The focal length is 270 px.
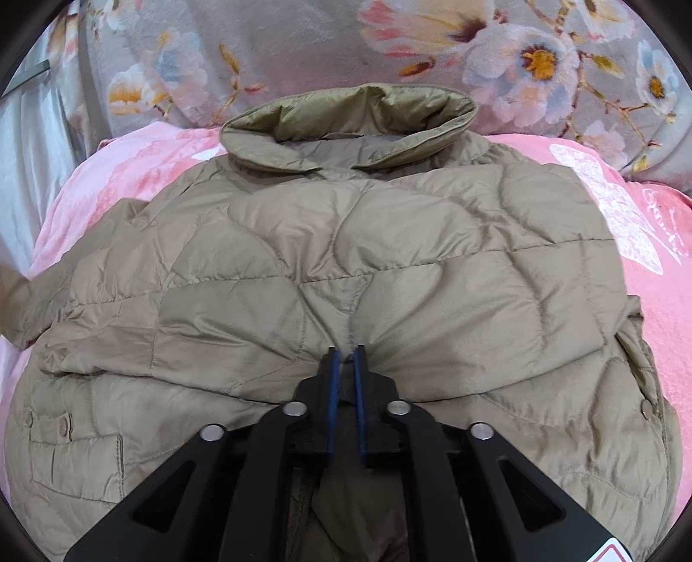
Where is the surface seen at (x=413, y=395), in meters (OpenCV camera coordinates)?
(0.025, 0.040, 0.095)

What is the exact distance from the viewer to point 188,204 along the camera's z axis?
216mm

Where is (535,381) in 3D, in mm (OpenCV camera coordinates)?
(78, 38, 87)

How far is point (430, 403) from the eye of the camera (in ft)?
0.30

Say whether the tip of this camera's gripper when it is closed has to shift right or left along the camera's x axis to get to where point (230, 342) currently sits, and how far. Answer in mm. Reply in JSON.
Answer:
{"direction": "left", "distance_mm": 54}

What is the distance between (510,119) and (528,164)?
0.24 m

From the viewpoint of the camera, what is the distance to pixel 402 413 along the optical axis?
7.3 centimetres

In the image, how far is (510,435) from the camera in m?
0.07

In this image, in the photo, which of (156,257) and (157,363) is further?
(156,257)

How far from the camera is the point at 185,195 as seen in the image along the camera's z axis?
0.752 ft

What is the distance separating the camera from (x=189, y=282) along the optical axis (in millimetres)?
135

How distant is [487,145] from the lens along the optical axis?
0.21 meters

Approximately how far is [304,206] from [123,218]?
9.15 inches

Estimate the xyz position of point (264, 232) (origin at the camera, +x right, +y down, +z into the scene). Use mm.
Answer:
(-48, -34, 149)

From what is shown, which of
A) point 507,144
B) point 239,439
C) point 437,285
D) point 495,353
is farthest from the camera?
point 507,144

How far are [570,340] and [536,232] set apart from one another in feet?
0.22

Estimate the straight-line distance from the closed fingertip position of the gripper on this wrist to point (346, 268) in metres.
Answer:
0.05

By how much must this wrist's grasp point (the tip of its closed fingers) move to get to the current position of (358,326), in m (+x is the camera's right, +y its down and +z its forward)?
(0.003, -0.021, -0.014)

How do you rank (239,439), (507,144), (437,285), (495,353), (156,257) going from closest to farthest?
(239,439) → (495,353) → (437,285) → (156,257) → (507,144)

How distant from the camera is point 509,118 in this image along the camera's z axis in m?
0.31

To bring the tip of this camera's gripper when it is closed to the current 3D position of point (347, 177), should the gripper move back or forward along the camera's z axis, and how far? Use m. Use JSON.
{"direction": "forward", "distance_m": 0.088}

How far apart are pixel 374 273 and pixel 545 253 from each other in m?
0.10

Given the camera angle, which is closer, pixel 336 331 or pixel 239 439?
pixel 239 439

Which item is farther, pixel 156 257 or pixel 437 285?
pixel 156 257

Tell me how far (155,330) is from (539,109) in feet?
1.78

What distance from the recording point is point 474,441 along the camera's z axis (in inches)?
2.36

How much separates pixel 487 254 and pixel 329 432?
110mm
